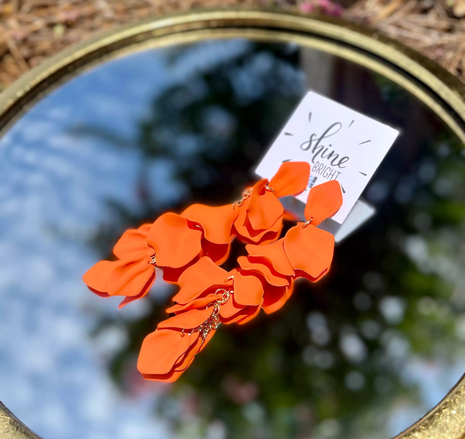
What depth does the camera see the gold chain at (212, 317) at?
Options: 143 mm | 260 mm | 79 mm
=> 260 mm
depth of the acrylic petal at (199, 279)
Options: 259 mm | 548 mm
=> 259 mm
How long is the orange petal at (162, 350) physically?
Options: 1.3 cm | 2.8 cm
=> 2.8 cm
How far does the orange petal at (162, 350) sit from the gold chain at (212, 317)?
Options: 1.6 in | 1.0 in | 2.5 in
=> 1.0 in
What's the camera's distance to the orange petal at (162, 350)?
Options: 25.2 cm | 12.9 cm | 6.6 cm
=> 25.2 cm
